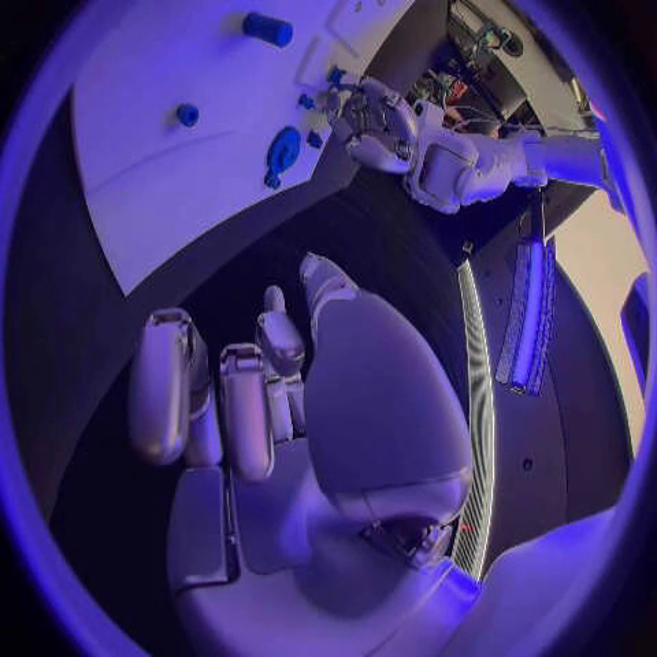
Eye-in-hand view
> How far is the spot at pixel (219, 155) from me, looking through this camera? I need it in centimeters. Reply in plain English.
Its depth is about 14.2 centimeters.
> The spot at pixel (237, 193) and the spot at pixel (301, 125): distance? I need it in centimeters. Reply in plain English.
Somewhere around 12.8 centimeters.
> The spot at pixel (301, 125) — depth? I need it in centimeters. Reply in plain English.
That's 21.3 centimeters.
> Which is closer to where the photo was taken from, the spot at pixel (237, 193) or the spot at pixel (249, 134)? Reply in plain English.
The spot at pixel (249, 134) is closest.
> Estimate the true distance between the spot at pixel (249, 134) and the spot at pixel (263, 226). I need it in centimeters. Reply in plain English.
It's about 21.7 centimeters.
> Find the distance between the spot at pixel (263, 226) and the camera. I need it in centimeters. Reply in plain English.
Around 36.8 centimeters.
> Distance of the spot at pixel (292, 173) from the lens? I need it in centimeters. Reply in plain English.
29.9 centimeters from the camera.
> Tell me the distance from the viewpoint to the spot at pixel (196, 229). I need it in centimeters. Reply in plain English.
Estimated at 18.8 centimeters.
